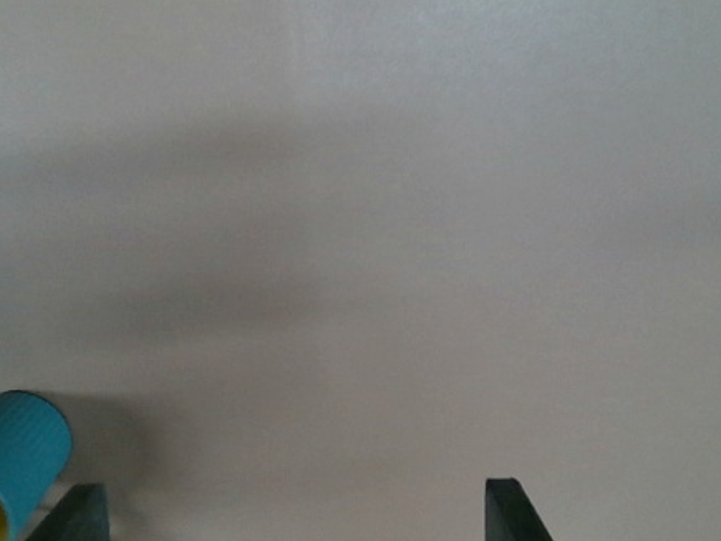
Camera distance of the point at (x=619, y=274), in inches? ~17.7 inches
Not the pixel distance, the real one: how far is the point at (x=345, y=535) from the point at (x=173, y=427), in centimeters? ~16.1 centimeters
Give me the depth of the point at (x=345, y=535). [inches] ~20.1 inches
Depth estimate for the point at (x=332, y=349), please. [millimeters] ~463 millimeters
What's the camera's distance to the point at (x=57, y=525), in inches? ~5.0 inches
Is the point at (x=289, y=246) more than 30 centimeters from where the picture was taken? yes
